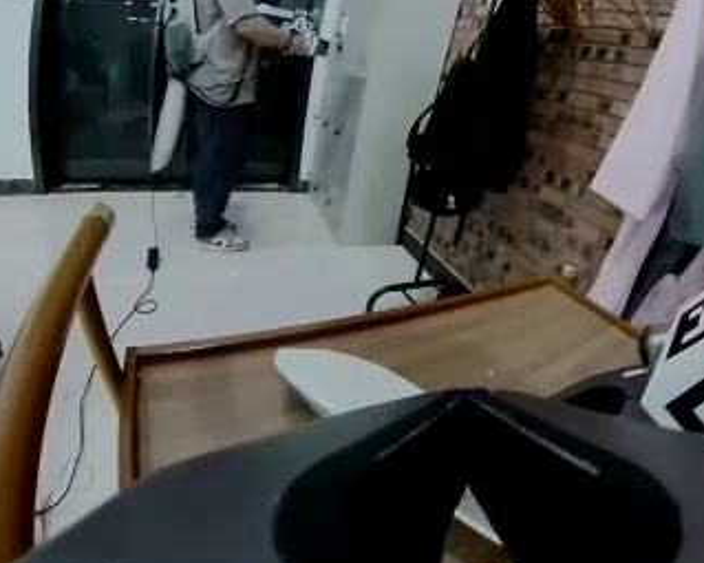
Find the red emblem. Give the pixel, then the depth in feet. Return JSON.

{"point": null, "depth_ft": null}

Where in the image do you see a person, and how far from the camera (in feet)? Return JSON.

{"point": [226, 49], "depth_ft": 4}

